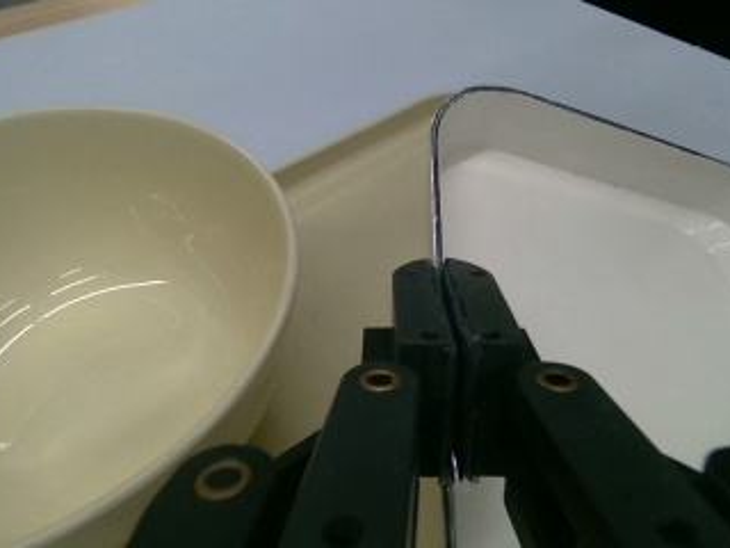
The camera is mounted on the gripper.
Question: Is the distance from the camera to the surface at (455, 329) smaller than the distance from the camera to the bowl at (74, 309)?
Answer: Yes

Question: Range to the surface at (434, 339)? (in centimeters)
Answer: That's 8.3 centimeters.

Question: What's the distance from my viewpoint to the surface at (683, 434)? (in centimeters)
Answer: 15.9 centimeters or so.

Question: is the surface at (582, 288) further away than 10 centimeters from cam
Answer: Yes

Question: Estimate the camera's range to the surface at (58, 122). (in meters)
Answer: Estimated at 0.146 meters.

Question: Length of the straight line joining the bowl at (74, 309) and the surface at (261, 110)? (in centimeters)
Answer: 14.0 centimeters or so.

